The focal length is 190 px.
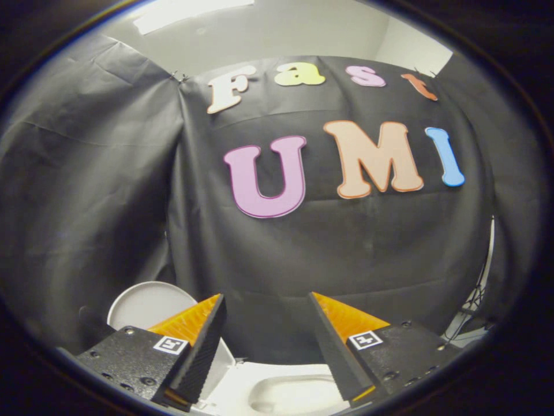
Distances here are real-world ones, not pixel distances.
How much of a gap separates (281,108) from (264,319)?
2.813 feet

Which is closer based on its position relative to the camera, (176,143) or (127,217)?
(127,217)

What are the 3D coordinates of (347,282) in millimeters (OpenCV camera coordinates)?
(209, 248, 479)

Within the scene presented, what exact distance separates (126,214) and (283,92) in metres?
0.780

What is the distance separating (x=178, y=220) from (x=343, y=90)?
0.874 meters

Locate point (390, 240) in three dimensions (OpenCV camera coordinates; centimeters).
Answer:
(34.6, 10.8, 47.8)

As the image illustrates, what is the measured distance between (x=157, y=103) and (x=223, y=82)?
0.366 m

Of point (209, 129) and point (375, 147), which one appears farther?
point (209, 129)

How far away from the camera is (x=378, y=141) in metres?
0.526

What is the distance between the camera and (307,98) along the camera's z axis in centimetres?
59.8

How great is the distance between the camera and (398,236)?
0.475 m

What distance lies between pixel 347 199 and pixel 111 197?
2.389ft

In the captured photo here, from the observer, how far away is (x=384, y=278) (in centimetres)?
45.9

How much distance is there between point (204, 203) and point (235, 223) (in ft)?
0.473

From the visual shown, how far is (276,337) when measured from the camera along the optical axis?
47.9 cm

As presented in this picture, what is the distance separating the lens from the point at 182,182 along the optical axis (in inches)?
24.92

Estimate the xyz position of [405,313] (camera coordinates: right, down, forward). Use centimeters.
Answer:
(45.2, 40.8, 41.0)

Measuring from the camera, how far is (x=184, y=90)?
784 millimetres

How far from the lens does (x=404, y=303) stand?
423mm

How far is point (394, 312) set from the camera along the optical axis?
423mm

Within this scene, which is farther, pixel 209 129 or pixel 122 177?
pixel 209 129
